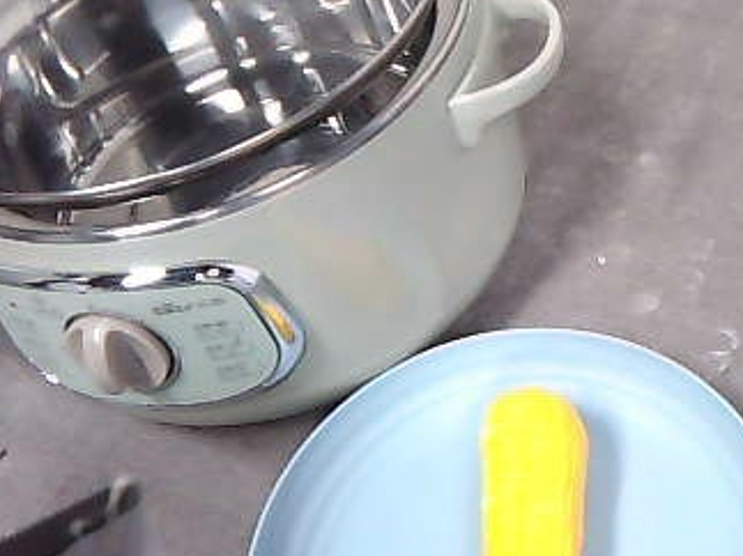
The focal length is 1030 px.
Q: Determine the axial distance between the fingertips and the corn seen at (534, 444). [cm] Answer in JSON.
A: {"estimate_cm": 22.3}
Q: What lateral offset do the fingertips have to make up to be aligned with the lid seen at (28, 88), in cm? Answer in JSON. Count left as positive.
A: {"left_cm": 21.9}
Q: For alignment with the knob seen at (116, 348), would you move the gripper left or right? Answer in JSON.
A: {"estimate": "left"}
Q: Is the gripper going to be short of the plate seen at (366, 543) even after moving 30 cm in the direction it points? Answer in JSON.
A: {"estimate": false}
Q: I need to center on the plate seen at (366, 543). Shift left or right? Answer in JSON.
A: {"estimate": "left"}
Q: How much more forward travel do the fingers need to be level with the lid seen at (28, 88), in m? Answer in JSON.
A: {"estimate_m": 0.361}
